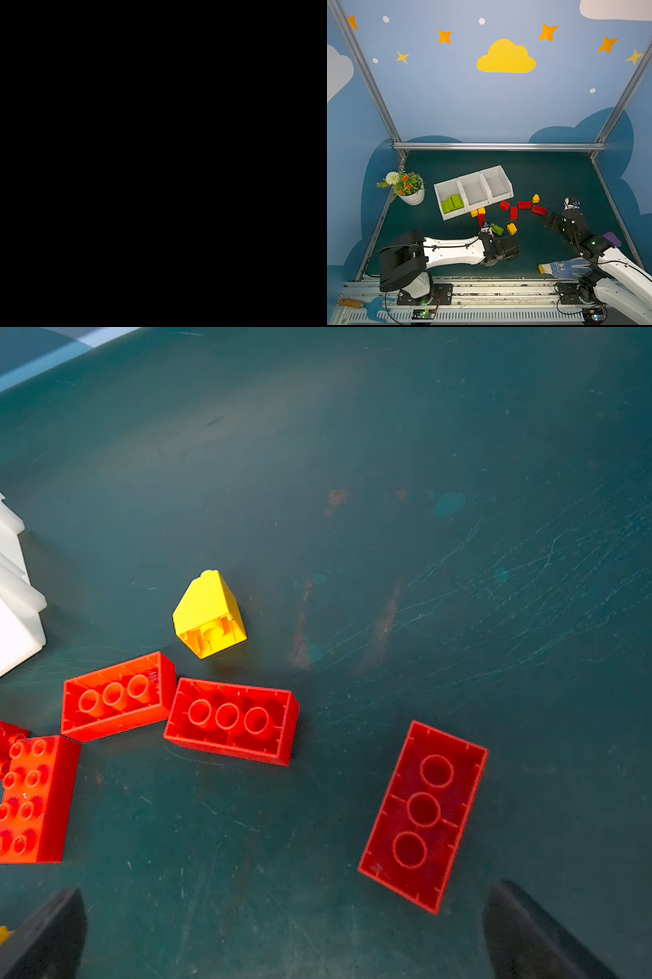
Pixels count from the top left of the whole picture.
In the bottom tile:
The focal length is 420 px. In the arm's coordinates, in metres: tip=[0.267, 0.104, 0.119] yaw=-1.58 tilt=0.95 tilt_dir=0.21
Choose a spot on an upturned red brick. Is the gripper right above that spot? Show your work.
Upturned red brick: pixel (422, 819)
Where the gripper would land: (333, 898)
Offset right in the picture ≈ 0.042 m
Offset up in the picture ≈ 0.028 m
Picture right, in the arm's axes = (cos(yaw), sin(yaw)) = (cos(-1.58), sin(-1.58)) = (-0.009, -1.000)
Picture up, in the arm's axes = (-sin(yaw), cos(yaw)) = (1.000, -0.009)
Move = offset right × picture right + offset up × picture up = 0.042 × (-0.009, -1.000) + 0.028 × (1.000, -0.009) = (0.028, -0.042) m
Goal = tip + move = (0.267, 0.104) + (0.028, -0.042) = (0.295, 0.062) m
Distance to move = √(0.028² + (-0.042)²) = 0.050 m
Lined up (within 0.02 m)? 0.050 ≥ 0.02, so no
